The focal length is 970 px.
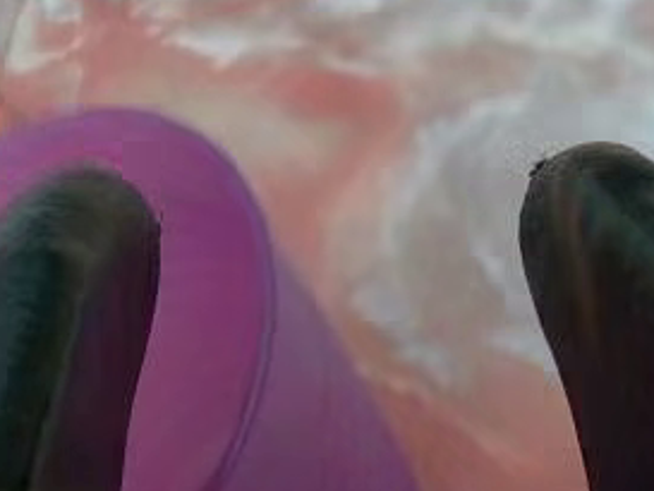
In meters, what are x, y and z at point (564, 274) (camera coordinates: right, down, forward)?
(0.022, 0.003, 0.092)

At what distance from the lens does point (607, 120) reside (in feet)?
0.633

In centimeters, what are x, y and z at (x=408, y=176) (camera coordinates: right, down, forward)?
(1.7, -1.5, 20.6)

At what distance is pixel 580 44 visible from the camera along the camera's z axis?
0.678 feet

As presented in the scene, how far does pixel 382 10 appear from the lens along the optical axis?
0.239 m

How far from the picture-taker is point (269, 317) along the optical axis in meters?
0.099

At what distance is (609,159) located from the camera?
0.302 ft

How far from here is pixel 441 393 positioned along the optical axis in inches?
6.81

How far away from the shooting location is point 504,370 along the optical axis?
0.171 meters

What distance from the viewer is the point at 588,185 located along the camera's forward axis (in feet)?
0.293

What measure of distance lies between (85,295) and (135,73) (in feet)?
0.676

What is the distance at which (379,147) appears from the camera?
0.215 m

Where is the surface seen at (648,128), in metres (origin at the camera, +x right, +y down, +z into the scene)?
(0.061, -0.022, 0.188)
